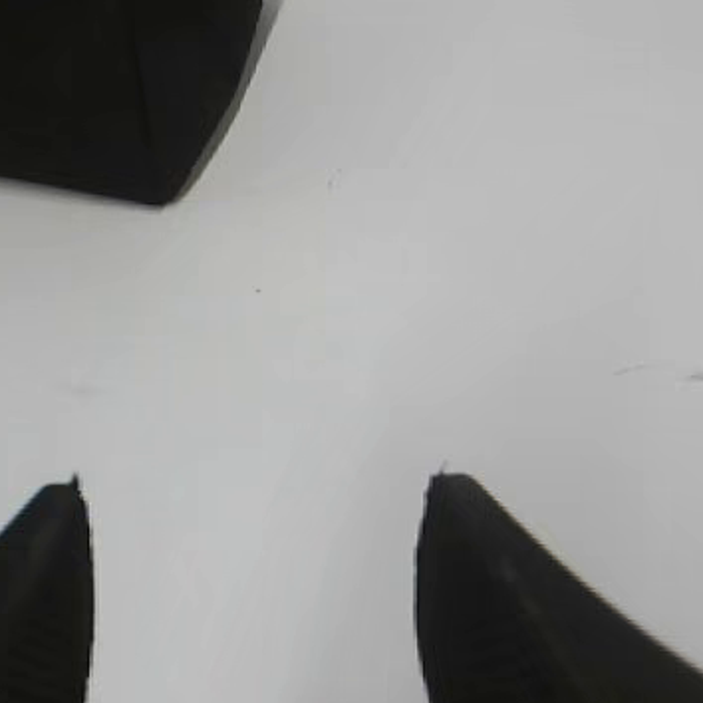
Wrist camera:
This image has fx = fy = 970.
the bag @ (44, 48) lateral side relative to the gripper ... Left
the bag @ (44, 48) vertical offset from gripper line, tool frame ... 1.0 inches up
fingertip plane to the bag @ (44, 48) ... 11.3 inches
